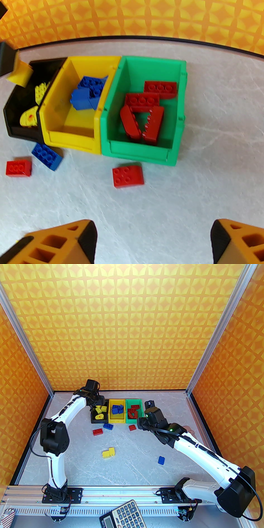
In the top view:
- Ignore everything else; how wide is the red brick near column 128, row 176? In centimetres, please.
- Approximately 3.5 centimetres.
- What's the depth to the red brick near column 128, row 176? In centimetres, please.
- Looks like 29.4 centimetres.
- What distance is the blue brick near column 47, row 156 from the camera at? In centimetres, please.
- It's about 31.3 centimetres away.
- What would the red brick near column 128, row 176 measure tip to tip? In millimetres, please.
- close to 49 millimetres
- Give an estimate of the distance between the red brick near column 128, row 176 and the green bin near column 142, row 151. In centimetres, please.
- About 4.8 centimetres, straight-line.
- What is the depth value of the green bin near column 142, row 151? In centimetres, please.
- I'd say 28.8 centimetres.
